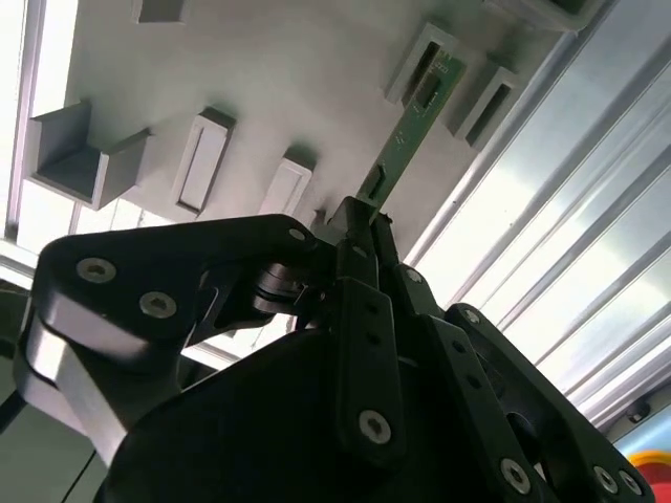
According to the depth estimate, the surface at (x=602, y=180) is 22.3 cm from the camera.
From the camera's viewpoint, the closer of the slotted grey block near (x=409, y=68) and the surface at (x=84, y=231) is the slotted grey block near (x=409, y=68).
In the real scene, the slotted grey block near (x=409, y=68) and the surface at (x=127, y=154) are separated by 14.4 cm, point to point.
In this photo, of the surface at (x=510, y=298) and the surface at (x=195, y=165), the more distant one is the surface at (x=510, y=298).
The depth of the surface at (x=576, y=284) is 25.7 cm.
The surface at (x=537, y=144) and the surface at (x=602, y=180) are 4.3 cm apart.
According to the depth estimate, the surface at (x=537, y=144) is 21.6 cm from the camera.
